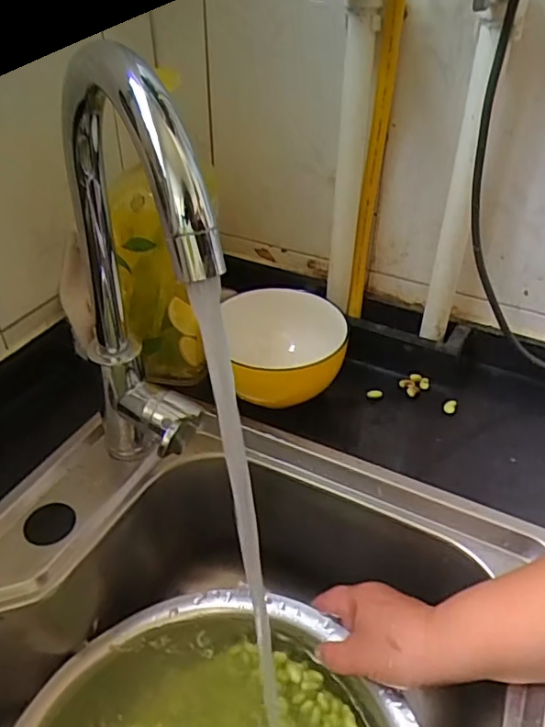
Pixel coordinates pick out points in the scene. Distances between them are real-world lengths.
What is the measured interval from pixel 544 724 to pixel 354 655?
12.4 centimetres

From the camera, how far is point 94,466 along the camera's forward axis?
51.7 cm

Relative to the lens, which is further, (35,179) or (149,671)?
(35,179)

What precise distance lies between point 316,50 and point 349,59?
31 millimetres

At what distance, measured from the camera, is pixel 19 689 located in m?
0.477

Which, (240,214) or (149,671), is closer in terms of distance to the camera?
(149,671)

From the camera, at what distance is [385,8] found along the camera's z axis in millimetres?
474

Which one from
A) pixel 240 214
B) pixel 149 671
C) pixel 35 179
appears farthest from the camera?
pixel 240 214

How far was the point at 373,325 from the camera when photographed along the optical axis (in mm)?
606

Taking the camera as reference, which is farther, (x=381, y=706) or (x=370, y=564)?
(x=370, y=564)

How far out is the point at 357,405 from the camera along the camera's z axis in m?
0.573

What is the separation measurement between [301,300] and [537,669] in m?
0.367

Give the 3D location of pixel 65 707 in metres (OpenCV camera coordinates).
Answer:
(-0.158, 0.263, 0.444)

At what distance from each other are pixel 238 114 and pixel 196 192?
1.383 ft

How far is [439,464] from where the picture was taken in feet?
1.680

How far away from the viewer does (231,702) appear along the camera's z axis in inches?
18.86

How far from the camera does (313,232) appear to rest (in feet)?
2.179

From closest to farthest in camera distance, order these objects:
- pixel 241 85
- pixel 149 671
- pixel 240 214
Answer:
pixel 149 671 → pixel 241 85 → pixel 240 214

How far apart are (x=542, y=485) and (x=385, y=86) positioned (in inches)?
14.78

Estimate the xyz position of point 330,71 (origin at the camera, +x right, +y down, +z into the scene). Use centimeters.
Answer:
(5.2, -25.9, 51.5)

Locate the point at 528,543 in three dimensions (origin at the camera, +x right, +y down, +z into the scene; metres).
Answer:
(0.198, 0.139, 0.447)

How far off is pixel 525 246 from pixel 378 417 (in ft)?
0.697

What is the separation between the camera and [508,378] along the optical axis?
0.598 metres
